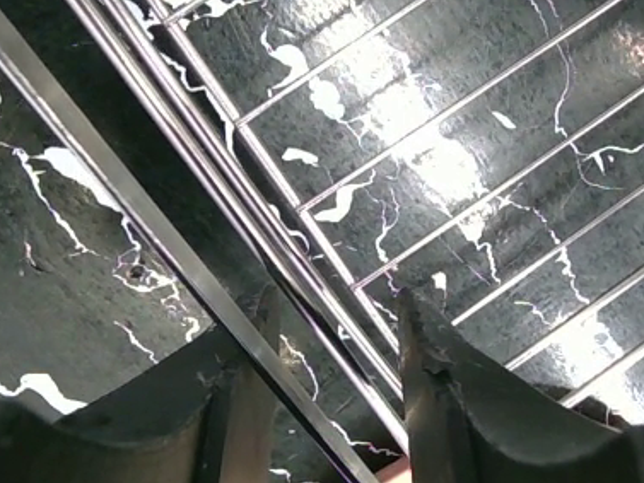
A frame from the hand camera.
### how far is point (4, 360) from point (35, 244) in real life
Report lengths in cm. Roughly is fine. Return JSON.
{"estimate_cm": 4}

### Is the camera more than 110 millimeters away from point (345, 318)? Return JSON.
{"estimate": true}

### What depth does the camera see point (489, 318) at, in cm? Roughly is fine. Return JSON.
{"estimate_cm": 24}

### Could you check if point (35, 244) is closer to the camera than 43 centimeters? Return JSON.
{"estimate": true}

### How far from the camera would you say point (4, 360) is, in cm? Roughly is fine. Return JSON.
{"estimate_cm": 21}

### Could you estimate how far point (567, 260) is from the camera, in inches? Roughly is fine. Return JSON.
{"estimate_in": 10}

